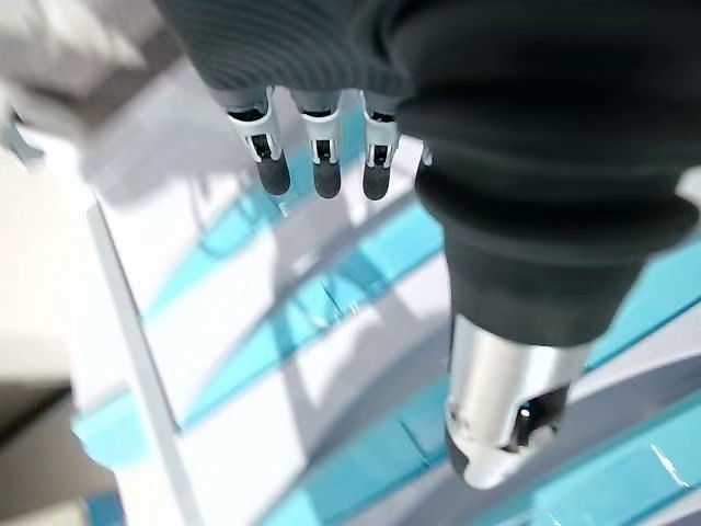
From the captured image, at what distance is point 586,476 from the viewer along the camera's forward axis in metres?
0.139

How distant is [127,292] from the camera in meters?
0.281

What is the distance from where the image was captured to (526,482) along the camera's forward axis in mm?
148

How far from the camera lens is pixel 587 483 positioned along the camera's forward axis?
138 mm

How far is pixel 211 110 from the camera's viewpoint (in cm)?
30.6

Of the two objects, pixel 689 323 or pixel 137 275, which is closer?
pixel 689 323

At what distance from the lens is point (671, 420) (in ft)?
0.438

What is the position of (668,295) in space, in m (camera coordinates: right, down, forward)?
(0.140, 0.003, 0.146)

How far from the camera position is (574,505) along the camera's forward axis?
0.451 ft

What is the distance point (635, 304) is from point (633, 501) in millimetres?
80

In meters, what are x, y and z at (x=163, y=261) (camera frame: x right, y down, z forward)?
(-0.149, -0.022, 0.276)

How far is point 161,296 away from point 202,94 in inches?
7.69

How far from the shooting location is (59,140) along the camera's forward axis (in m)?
0.388

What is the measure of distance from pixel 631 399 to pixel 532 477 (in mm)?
52

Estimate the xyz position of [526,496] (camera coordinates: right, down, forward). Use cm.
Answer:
(7.9, 9.1, 14.7)

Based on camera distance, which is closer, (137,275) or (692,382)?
(692,382)

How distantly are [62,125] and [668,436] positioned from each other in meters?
0.582

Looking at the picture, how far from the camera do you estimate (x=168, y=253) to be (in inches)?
10.89

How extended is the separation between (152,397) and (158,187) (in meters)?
0.183

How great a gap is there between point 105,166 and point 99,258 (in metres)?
0.107
